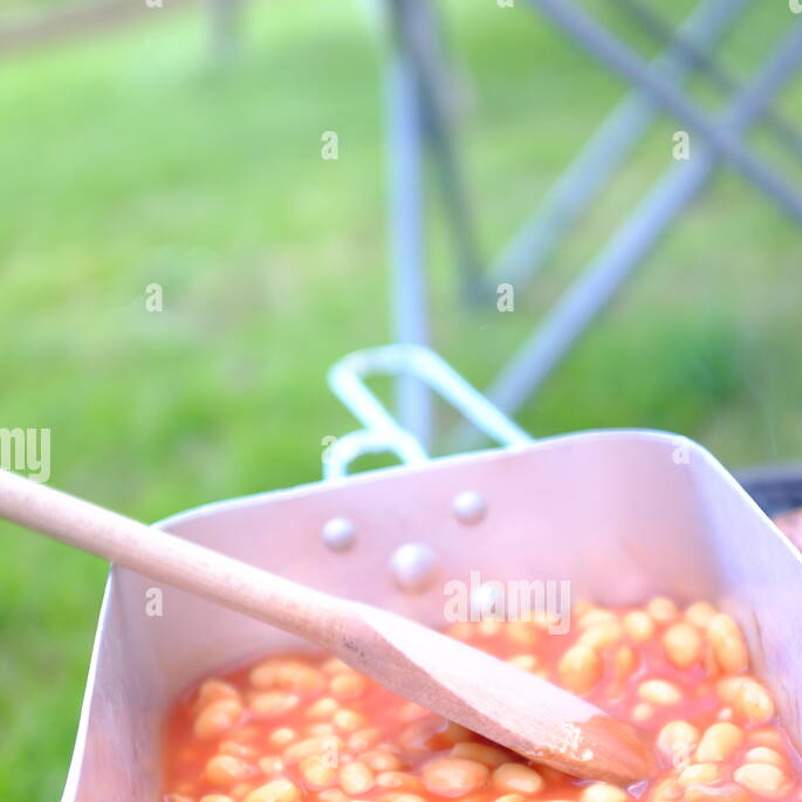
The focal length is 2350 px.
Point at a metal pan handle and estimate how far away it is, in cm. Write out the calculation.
Location: (384, 420)
Edge pixels: (338, 402), (526, 432)
Size in pixels = sqrt((526 - 338)^2 + (432 - 402)^2) = 190 px
True size: about 5.6 cm
Distance from the camera = focal length * true size / size in pixels = 2350 * 5.6 / 190 = 69.3 cm
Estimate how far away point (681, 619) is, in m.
0.663
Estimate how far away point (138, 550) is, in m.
0.595
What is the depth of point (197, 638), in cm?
66.5
